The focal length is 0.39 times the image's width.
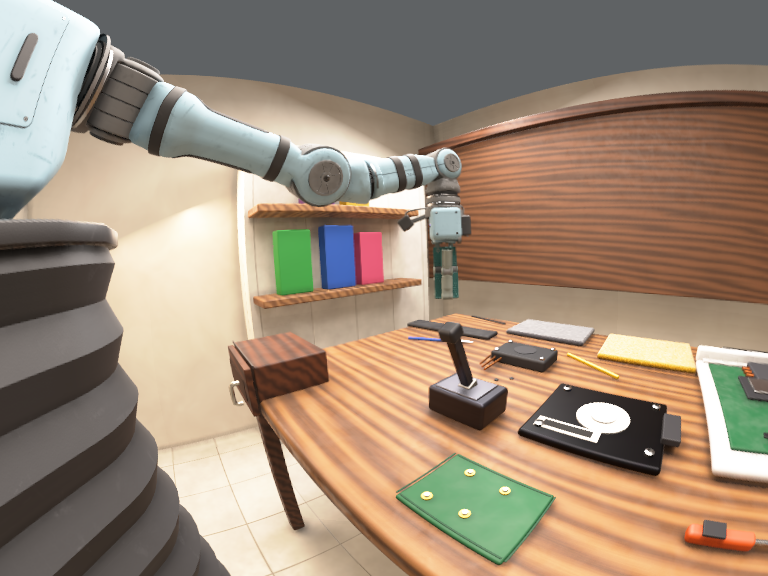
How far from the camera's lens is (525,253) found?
1.725m

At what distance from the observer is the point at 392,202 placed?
1.954 m

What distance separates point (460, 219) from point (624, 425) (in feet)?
1.617

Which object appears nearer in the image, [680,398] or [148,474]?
[148,474]

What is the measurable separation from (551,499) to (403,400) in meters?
0.406

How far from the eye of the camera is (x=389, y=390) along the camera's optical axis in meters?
0.705

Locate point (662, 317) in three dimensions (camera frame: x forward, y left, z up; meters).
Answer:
(1.286, -1.746, -0.185)

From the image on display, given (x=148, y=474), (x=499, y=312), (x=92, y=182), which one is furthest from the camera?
(x=499, y=312)

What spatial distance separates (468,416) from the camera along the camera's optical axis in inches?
20.15

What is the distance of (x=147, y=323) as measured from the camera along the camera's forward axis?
128.1 cm

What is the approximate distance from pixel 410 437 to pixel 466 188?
1883 millimetres

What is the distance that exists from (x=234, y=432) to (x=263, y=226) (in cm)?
131.8

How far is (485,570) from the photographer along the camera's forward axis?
208 millimetres

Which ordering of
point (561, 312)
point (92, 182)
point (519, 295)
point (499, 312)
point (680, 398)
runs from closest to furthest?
1. point (680, 398)
2. point (92, 182)
3. point (561, 312)
4. point (519, 295)
5. point (499, 312)

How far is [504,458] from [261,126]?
2.024m

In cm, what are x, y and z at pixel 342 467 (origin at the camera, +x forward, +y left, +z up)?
(42.1, 6.7, -29.1)

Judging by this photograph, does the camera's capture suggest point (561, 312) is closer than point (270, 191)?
No

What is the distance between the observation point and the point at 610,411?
16.89 inches

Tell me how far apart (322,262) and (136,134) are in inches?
52.76

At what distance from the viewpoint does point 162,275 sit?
52.32 inches

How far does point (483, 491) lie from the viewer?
33.4cm

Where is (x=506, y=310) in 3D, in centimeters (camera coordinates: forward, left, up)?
(225.0, -98.2, -18.0)
